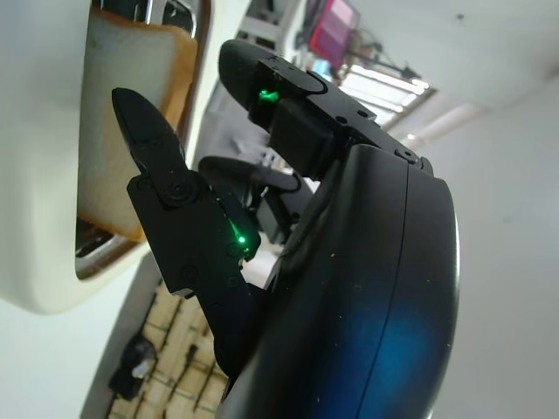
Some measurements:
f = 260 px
Prompt: How far would I have to move to get from pixel (174,387) to pixel (204,276) in a straight line? In cm, please.
Response: 332.8cm

Prompt: If you measured from the camera, would pixel (252,302) or pixel (284,34) be closer?
Response: pixel (252,302)

Prompt: Is pixel (174,387) more distant from the camera than 100cm? (Y/N)
Response: Y

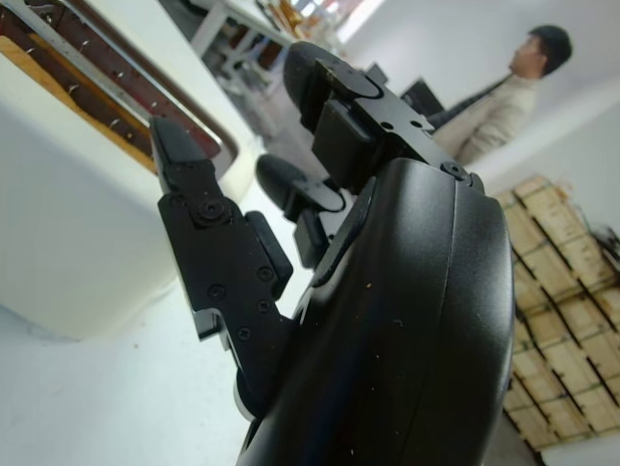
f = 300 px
Prompt: How far would I have to move to get from pixel (447,215) to pixel (598,185) in a straight line? In cm, please.
Response: 318.1cm

Prompt: If you measured from the camera, would pixel (548,226) or pixel (2,439) be closer?
Response: pixel (2,439)

Prompt: Is pixel (598,185) more distant from the camera than 600cm? (Y/N)
Response: N

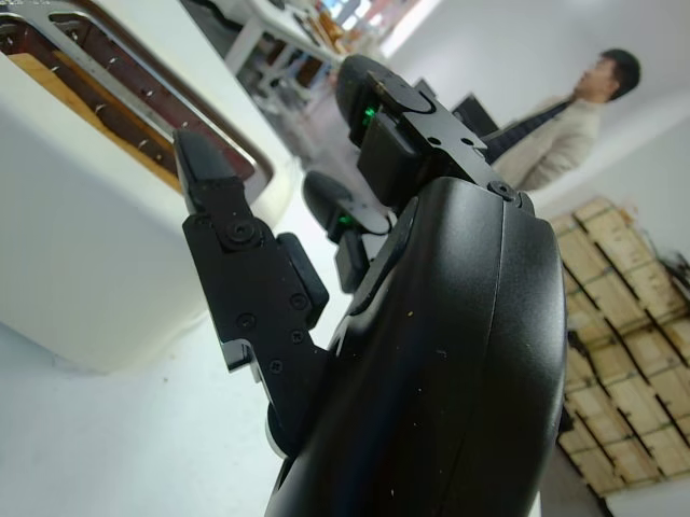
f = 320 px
Prompt: How far would I have to move to get from pixel (597,335) to pixel (187,301) in a straight line? In cm, please.
Response: 306.3cm

Prompt: If you measured from the camera, would pixel (620,400) or pixel (18,444) be closer?
Response: pixel (18,444)

Prompt: Is pixel (187,301) more distant from the camera than 40cm? (Y/N)
Response: N

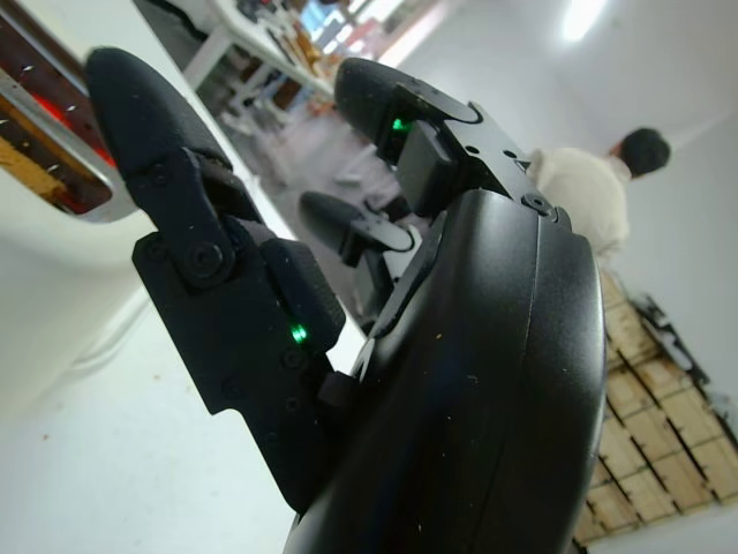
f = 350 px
Prompt: How far would I have to move to get from pixel (451,405) to pixel (637,202) in a straight line? In cm, please.
Response: 316.5cm

Prompt: If you measured from the camera, would pixel (648,236) or pixel (459,124) be closer?
Response: pixel (459,124)

Prompt: Is pixel (451,405) more distant from the camera than 10cm? (Y/N)
Response: N

